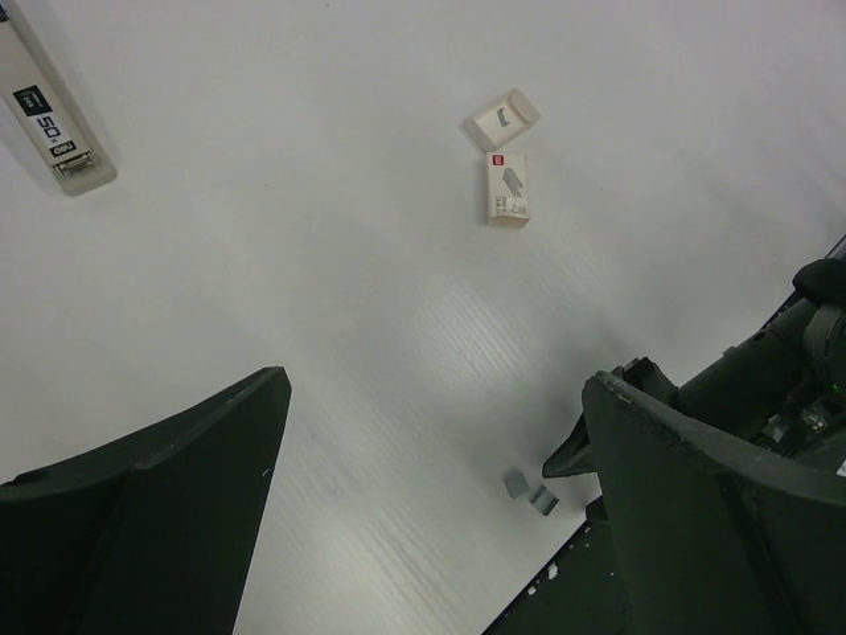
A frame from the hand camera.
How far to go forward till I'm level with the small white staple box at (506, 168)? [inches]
about 9.7 inches

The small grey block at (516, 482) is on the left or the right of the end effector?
right

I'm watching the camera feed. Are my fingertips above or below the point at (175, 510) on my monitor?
above

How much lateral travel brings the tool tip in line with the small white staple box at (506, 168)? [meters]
right by 0.053 meters

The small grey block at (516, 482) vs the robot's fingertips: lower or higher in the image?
lower

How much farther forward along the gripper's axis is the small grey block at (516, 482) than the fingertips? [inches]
about 2.2 inches

